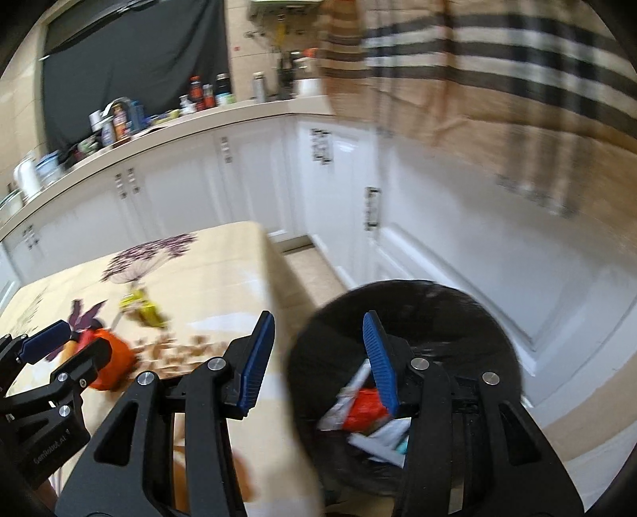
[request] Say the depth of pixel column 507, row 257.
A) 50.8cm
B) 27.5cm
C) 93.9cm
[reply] B
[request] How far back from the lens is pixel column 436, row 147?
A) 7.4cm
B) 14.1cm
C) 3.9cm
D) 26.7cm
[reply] D
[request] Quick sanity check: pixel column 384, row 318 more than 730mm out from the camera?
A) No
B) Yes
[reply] A
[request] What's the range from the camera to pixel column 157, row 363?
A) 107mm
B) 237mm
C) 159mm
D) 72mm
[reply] C
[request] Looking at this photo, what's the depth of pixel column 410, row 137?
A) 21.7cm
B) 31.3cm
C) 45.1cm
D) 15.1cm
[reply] B
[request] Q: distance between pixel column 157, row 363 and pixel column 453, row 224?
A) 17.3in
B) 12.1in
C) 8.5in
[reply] A
